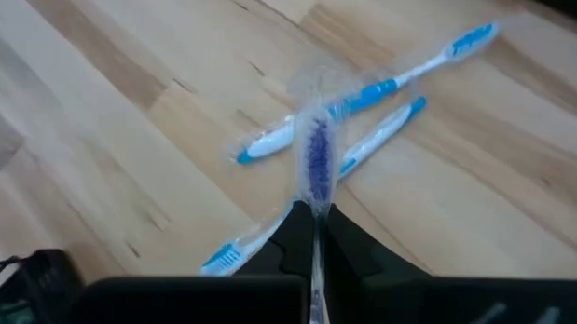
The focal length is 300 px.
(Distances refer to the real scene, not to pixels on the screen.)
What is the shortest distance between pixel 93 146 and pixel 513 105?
31.2cm

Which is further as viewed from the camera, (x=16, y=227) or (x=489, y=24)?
(x=16, y=227)

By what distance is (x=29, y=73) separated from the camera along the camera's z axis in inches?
11.31

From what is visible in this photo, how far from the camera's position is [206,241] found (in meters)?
0.22

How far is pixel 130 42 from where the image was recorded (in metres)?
0.26

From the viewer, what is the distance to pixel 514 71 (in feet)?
0.61

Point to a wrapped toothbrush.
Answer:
(312,157)

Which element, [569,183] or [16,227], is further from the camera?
[16,227]

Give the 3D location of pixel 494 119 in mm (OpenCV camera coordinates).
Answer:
(126, -26, 185)

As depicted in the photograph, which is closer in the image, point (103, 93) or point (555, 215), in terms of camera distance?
point (555, 215)

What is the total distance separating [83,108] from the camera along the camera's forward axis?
265mm

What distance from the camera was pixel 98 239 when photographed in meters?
0.24

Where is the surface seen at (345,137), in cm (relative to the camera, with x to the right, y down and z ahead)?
(3.8, -1.7, 20.5)

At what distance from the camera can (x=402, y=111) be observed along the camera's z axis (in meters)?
0.20

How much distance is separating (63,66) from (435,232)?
0.34 m

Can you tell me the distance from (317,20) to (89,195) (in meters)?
0.23

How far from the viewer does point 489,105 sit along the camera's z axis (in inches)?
7.35

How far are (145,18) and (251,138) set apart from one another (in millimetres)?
153
